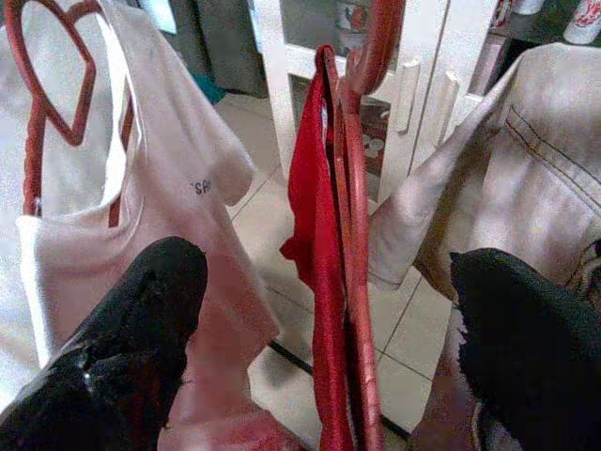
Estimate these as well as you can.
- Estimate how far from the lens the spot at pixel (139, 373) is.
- approximately 0.064 meters
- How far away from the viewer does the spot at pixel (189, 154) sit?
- approximately 0.392 meters
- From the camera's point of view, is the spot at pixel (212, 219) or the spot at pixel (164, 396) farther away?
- the spot at pixel (212, 219)
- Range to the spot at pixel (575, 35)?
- approximately 0.550 meters
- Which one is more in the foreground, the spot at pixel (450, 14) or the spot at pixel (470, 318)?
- the spot at pixel (470, 318)
